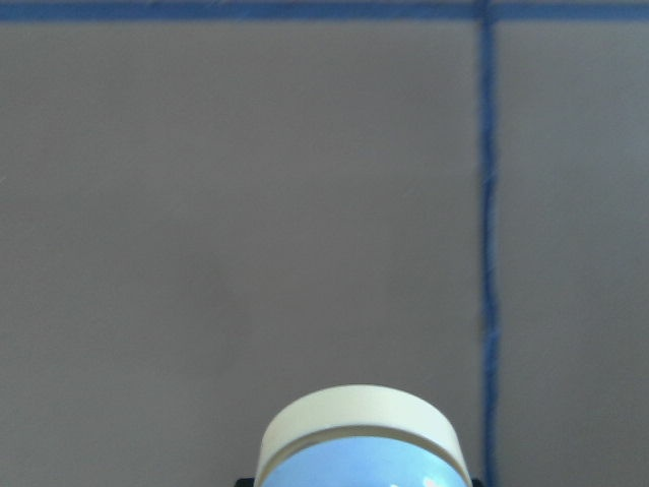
- Determine whether the spot at 329,415 is positioned farther from the camera than the spot at 366,158.
a. No
b. Yes
- a. No
- depth of the spot at 399,310
a. 151 millimetres
b. 271 millimetres
- b. 271 millimetres
- Tell me the distance from the viewpoint to the spot at 93,156.
a. 142 millimetres
b. 249 millimetres
- b. 249 millimetres
- Camera-to-spot at 105,245 range?
a. 147 millimetres
b. 252 millimetres
- b. 252 millimetres
- does the camera sit more than 570 millimetres from the spot at 194,301
a. No
b. Yes
- a. No
- What's the distance from my viewpoint to the spot at 364,360?
a. 270 millimetres
b. 124 millimetres
c. 1270 millimetres
d. 585 millimetres
- a. 270 millimetres
